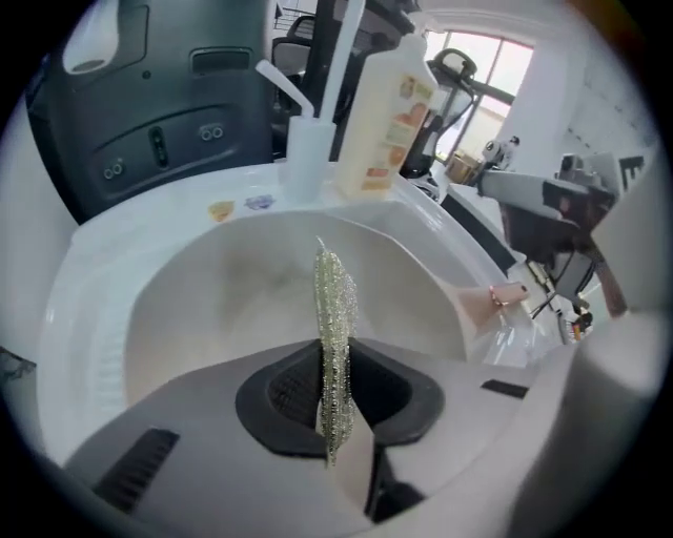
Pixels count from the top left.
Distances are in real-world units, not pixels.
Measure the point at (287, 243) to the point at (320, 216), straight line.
5.9 centimeters.
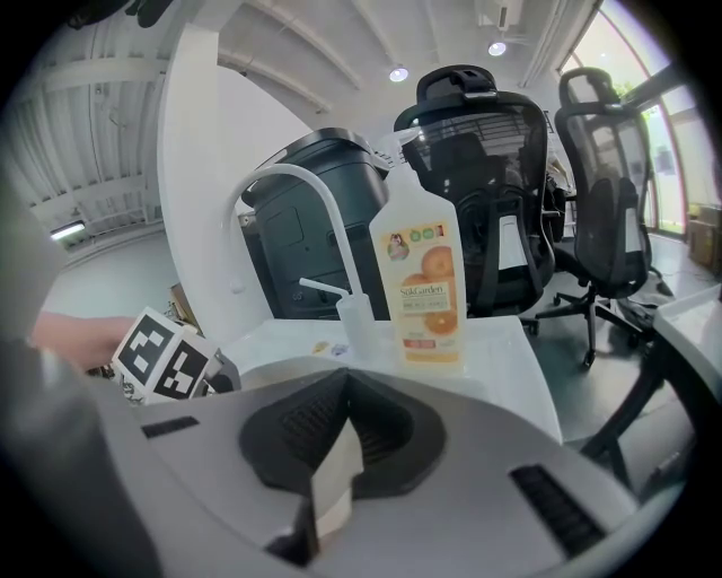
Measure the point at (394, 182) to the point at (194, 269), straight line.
59.8 centimeters.
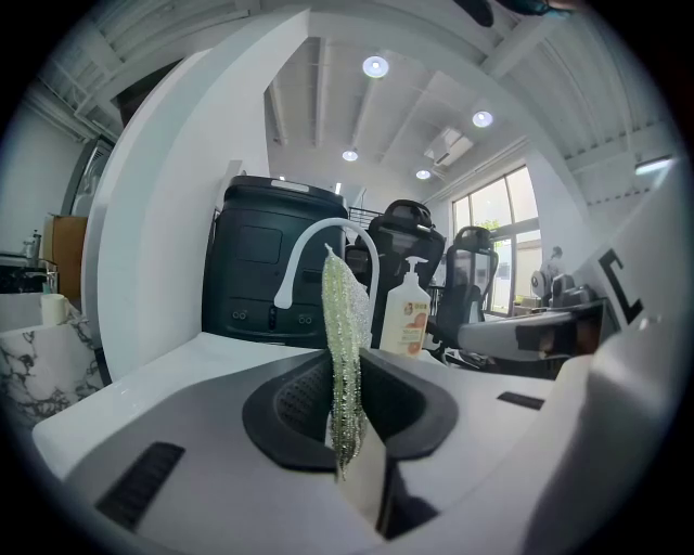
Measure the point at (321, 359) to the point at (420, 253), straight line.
87.5 centimeters.
